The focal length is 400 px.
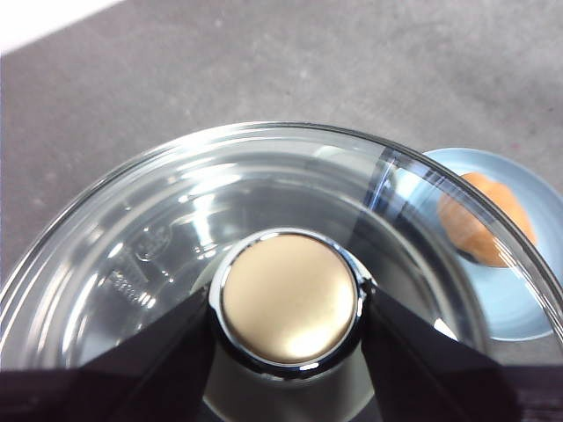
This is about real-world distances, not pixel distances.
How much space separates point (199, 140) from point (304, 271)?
10.3 cm

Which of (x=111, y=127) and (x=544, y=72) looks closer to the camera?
(x=111, y=127)

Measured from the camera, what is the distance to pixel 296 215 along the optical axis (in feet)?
0.636

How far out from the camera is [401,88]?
50.7 centimetres

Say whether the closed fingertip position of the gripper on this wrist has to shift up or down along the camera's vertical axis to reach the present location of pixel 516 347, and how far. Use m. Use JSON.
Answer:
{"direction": "down", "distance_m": 0.091}

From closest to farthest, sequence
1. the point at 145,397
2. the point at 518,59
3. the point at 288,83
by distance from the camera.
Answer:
the point at 145,397
the point at 288,83
the point at 518,59

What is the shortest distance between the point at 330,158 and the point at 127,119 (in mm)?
347

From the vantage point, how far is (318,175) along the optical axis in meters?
0.193

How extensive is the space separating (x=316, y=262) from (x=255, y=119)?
385 mm

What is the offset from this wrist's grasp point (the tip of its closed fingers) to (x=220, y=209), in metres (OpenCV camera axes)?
(-0.032, -0.028, 0.059)

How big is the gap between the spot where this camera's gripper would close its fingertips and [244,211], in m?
0.070

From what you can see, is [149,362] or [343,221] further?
[343,221]

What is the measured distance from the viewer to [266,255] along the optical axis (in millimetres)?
108

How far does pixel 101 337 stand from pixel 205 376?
0.081 meters

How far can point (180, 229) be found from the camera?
0.187 metres

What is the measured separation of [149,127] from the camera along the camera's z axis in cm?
45.4

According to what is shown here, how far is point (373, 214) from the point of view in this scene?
0.188m

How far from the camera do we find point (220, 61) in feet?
1.700

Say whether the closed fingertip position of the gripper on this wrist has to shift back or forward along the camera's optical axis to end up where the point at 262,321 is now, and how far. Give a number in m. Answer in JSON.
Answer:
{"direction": "back", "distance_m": 0.034}

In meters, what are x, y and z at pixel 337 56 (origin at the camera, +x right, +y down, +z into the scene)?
(0.066, -0.207, 0.534)

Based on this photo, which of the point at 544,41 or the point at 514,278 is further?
the point at 544,41

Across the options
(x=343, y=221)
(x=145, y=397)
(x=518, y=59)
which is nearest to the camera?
(x=145, y=397)

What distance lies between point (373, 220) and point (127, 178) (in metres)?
0.113

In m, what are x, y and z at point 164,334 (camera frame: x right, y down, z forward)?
(-0.029, 0.029, 0.093)

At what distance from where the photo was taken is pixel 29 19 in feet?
1.688

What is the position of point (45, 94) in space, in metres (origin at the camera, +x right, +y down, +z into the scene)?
(-0.288, -0.139, 0.476)

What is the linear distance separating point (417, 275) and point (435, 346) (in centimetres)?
9.8
